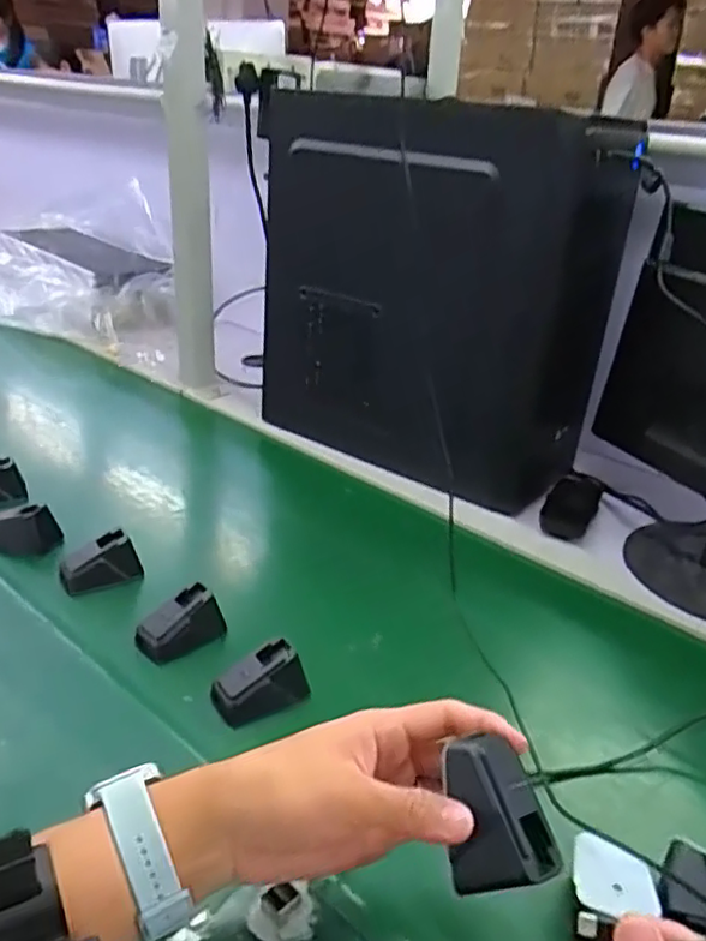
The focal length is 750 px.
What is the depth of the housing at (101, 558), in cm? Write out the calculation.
Endpoints: (59, 578), (136, 552)
Physical size ≈ 7.3 cm
Size in pixels = √((136 - 59)² + (578 - 552)²) = 81 px
Distance = focal length · physical size / size in pixels = 750 · 7.3 / 81 = 67.6 cm
